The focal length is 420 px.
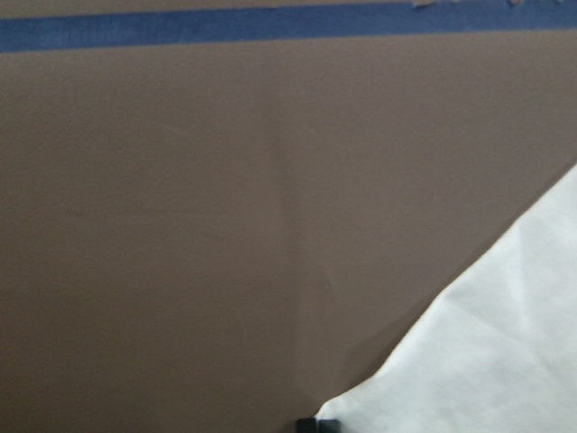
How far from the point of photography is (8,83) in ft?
0.433

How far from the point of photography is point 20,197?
0.450ft

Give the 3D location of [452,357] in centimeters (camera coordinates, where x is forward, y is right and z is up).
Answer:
(15.1, 5.9, -5.0)

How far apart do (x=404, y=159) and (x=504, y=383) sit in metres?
0.090

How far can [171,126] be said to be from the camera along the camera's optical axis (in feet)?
0.446

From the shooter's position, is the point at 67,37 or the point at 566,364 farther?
the point at 566,364

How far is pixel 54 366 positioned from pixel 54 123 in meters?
0.084

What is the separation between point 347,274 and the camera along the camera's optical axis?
14.6cm

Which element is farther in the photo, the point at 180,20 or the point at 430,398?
the point at 430,398

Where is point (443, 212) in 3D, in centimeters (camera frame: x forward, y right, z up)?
(14.4, 5.3, 0.2)

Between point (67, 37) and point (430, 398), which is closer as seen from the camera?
point (67, 37)

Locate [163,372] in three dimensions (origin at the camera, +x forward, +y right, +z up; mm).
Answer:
(148, -44, -54)

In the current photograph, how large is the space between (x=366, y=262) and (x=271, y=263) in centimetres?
3.3

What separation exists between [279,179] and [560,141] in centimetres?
9.6

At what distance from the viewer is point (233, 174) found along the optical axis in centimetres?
13.9

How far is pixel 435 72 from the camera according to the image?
0.137 metres

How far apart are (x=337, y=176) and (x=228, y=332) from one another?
0.217 feet

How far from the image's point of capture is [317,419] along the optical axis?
0.152 metres

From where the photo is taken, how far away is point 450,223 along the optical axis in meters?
0.145

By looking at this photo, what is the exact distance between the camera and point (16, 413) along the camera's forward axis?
0.148m

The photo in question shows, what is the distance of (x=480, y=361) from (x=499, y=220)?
0.168 ft
